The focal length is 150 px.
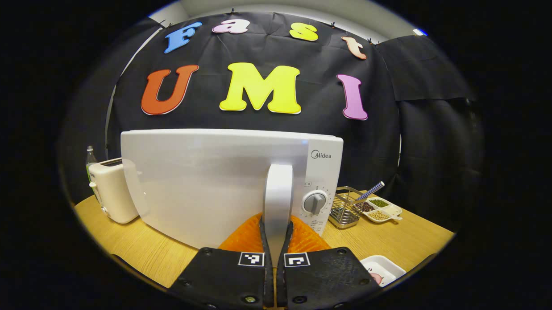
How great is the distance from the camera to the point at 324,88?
59.0 cm

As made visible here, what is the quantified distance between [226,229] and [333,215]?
0.887 feet

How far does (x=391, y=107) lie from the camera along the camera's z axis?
664 mm

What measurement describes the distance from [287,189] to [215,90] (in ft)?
1.943

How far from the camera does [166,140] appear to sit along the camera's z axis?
132 mm

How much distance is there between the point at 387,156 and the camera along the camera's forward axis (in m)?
0.682

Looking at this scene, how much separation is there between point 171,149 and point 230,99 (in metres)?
0.475

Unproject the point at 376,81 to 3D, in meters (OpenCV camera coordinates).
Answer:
(0.657, -0.552, 0.638)

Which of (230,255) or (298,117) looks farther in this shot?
(298,117)

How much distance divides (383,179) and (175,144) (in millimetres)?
975

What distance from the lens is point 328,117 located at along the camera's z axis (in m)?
0.592

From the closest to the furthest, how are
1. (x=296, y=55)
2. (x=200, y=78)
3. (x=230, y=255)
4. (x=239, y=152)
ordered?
(x=230, y=255) < (x=239, y=152) < (x=200, y=78) < (x=296, y=55)

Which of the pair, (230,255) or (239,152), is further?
(239,152)

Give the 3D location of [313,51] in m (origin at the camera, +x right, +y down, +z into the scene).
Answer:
(0.207, -0.662, 0.578)

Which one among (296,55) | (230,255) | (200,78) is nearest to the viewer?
(230,255)

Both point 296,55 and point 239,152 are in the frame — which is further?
point 296,55

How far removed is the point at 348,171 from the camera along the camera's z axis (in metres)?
0.640

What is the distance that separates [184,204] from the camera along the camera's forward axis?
0.144 meters

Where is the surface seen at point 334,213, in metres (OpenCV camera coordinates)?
(0.149, 0.171, 0.317)

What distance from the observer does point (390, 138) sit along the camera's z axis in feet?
2.215

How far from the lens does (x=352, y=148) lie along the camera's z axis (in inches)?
24.91

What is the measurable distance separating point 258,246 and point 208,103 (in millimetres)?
602

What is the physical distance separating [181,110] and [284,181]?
0.604 metres
